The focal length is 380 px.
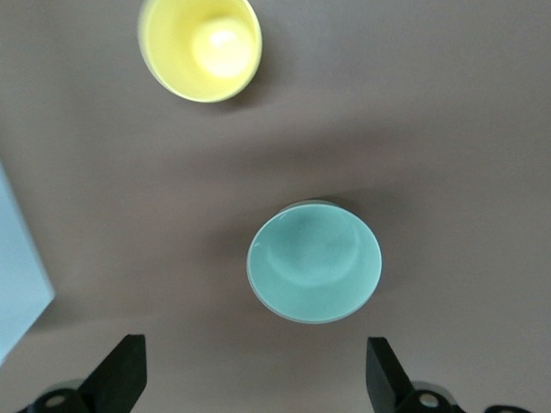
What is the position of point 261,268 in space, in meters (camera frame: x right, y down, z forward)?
(-0.014, 0.061, 0.369)

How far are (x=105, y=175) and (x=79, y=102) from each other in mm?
69

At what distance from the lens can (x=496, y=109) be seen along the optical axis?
0.32 meters

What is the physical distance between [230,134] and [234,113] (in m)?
0.02

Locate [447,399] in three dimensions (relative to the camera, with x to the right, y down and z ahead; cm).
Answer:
(4.9, 5.4, 10.5)

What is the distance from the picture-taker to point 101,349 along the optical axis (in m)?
0.44

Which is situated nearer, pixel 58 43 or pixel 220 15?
pixel 220 15

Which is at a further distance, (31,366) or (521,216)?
(31,366)

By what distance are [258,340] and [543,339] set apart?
1.046ft

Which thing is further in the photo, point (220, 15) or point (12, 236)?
point (12, 236)

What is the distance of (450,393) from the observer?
0.44 metres

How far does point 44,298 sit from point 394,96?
0.40 m

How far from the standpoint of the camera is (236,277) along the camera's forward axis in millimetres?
397

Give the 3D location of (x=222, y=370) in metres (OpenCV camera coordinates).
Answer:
(-0.062, 0.193, 0.442)

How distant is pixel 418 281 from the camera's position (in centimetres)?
39.0

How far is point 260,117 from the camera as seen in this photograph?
1.102 feet

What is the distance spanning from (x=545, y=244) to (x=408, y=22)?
0.26 metres

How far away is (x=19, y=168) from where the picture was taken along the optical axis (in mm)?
362

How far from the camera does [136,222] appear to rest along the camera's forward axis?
37.8 centimetres

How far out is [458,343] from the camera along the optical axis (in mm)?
416

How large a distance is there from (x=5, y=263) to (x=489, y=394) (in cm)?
54.0

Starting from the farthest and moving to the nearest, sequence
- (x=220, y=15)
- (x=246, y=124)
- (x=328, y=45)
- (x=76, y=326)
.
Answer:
(x=76, y=326), (x=246, y=124), (x=328, y=45), (x=220, y=15)

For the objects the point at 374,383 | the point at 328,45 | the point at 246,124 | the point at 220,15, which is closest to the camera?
the point at 374,383
